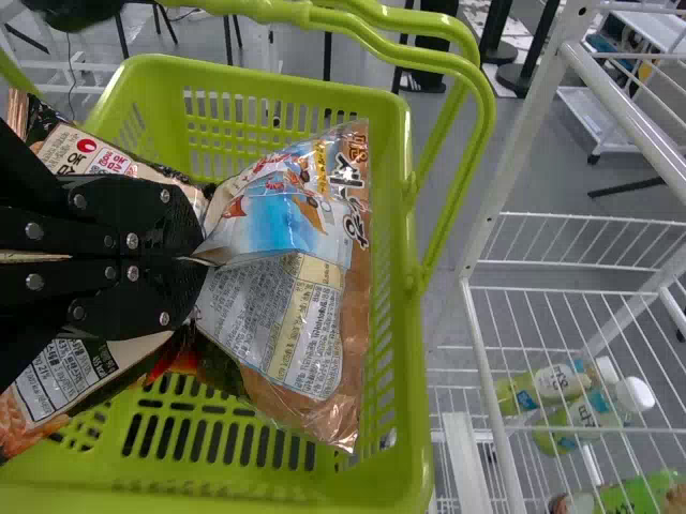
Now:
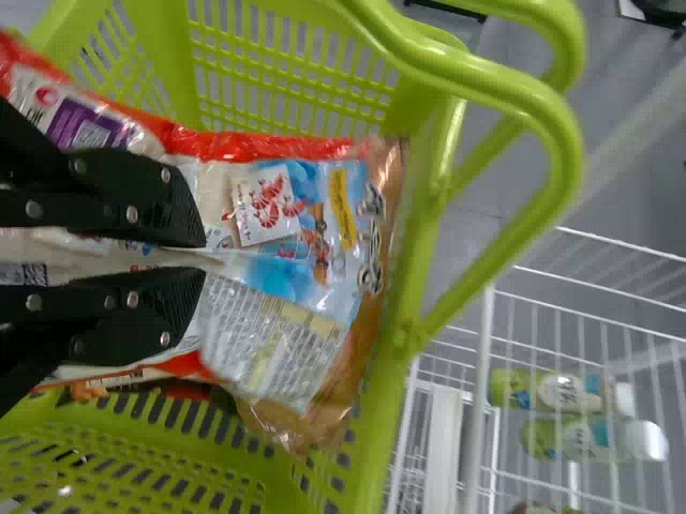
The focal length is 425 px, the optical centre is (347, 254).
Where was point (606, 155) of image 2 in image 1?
[516, 143]
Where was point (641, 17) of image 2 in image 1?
[514, 95]
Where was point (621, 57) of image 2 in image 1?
[509, 124]
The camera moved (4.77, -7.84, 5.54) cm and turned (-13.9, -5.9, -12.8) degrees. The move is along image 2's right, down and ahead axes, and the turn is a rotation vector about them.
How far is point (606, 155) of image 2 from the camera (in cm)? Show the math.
In image 1: (516, 143)
Lens distortion: small
Corrected for the turn = (516, 143) rotated by (13.9, 5.9, 12.8) degrees = (624, 68)
Shift in y = 68 − 155 = -87 px
Pixels from centre = 68 − 254 = -186 px
Depth = (focal length × move down − pixels from centre × move ahead) ÷ shift = (425 × (-7.84) − (-186) × 5.54) ÷ (-87) = (-3332 − (-1030.44)) ÷ (-87) = -2301.56 ÷ (-87) = 26.5 cm
